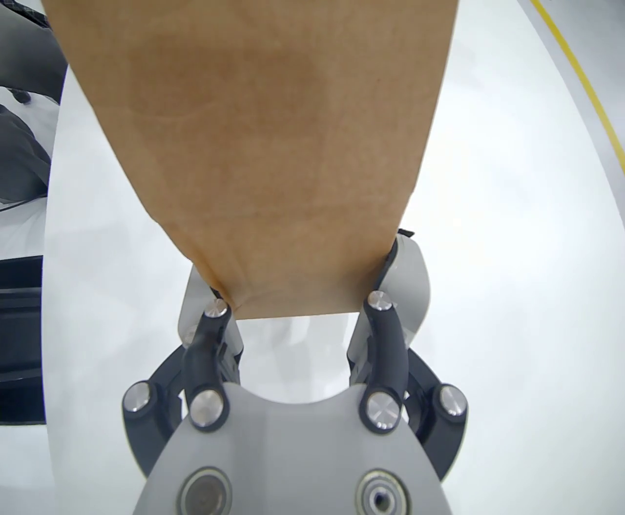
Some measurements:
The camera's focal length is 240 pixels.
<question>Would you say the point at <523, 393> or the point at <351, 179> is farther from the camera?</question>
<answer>The point at <523, 393>.</answer>
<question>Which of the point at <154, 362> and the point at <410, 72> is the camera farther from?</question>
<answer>The point at <154, 362>.</answer>
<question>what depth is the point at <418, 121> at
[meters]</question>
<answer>Roughly 0.056 metres.</answer>
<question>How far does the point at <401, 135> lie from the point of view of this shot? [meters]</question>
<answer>Roughly 0.058 metres.</answer>
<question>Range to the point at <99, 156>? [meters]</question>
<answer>Roughly 0.224 metres.</answer>
